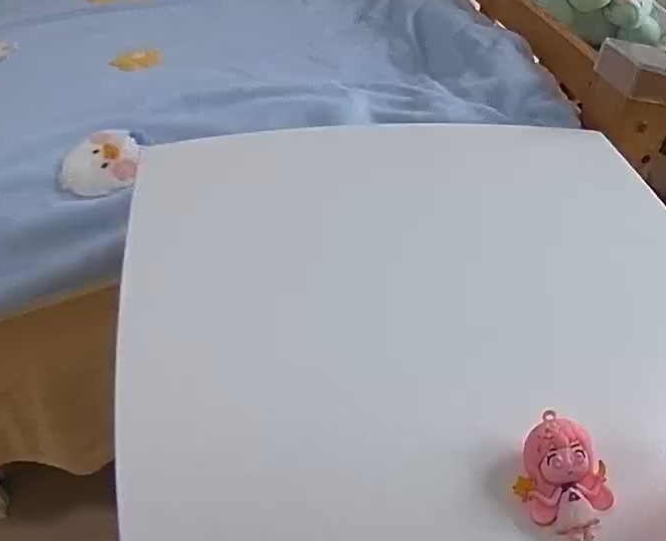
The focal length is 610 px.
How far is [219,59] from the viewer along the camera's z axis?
2.326 feet

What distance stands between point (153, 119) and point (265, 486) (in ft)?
1.334

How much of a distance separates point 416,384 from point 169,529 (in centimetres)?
11.8

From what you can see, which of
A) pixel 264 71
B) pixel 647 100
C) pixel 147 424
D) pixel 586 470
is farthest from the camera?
pixel 264 71

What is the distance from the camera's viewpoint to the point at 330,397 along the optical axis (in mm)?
250

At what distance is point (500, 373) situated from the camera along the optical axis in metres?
0.260

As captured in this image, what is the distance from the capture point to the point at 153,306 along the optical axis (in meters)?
0.289

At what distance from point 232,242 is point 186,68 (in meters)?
0.451

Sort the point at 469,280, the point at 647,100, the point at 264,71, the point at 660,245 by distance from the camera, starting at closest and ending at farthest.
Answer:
the point at 469,280, the point at 660,245, the point at 647,100, the point at 264,71

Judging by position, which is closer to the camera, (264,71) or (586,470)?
(586,470)

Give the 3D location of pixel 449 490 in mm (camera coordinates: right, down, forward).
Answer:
(43, 83, 216)

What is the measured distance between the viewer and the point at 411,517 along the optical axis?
208mm

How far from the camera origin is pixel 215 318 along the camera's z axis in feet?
0.928

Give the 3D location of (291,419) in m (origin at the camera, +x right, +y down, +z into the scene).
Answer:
(-0.017, 0.058, 0.241)

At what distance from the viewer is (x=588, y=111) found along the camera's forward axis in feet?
1.666

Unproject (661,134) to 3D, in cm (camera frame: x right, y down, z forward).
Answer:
(27.5, -13.4, 47.8)

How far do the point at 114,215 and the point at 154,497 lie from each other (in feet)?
0.982

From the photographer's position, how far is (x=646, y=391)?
254 mm

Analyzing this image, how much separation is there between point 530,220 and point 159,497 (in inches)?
9.96

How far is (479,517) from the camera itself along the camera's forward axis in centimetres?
20.7

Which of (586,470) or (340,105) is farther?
(340,105)

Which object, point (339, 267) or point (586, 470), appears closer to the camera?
point (586, 470)

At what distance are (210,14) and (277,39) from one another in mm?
172
